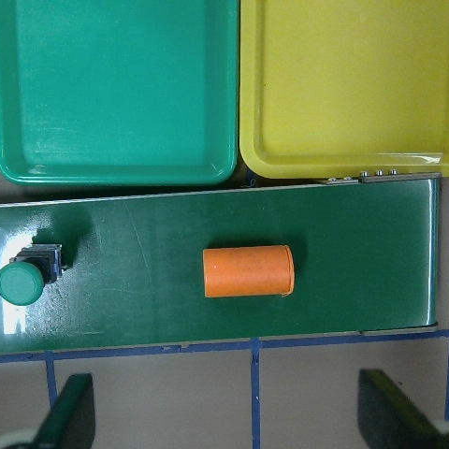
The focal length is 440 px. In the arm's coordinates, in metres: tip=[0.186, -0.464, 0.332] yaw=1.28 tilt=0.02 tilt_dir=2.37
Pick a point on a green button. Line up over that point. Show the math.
Green button: at (19, 281)
Going straight down, the gripper lands at: (202, 261)
Offset right in the picture ≈ -0.154 m
Offset up in the picture ≈ -0.004 m
Picture right, in the arm's axes = (cos(yaw), sin(yaw)) = (cos(1.28), sin(1.28)) = (0.287, 0.958)
Picture up, in the arm's axes = (-sin(yaw), cos(yaw)) = (-0.958, 0.287)
Move = offset right × picture right + offset up × picture up = -0.154 × (0.287, 0.958) + (-0.004) × (-0.958, 0.287) = (-0.040, -0.149) m
Target = tip + move = (0.186, -0.464) + (-0.040, -0.149) = (0.146, -0.613) m
Length of the move = √((-0.040)² + (-0.149)²) = 0.154 m
Already lined up (within 0.02 m)? 0.154 ≥ 0.02, so no
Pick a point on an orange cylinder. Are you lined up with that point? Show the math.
Orange cylinder: at (254, 270)
Going straight down, the gripper lands at: (202, 261)
Offset right in the picture ≈ 0.048 m
Offset up in the picture ≈ -0.009 m
Picture right, in the arm's axes = (cos(yaw), sin(yaw)) = (cos(1.28), sin(1.28)) = (0.287, 0.958)
Picture up, in the arm's axes = (-sin(yaw), cos(yaw)) = (-0.958, 0.287)
Move = offset right × picture right + offset up × picture up = 0.048 × (0.287, 0.958) + (-0.009) × (-0.958, 0.287) = (0.022, 0.043) m
Target = tip + move = (0.186, -0.464) + (0.022, 0.043) = (0.208, -0.421) m
Length of the move = √(0.022² + 0.043²) = 0.048 m
Lined up (within 0.02 m)? 0.048 ≥ 0.02, so no
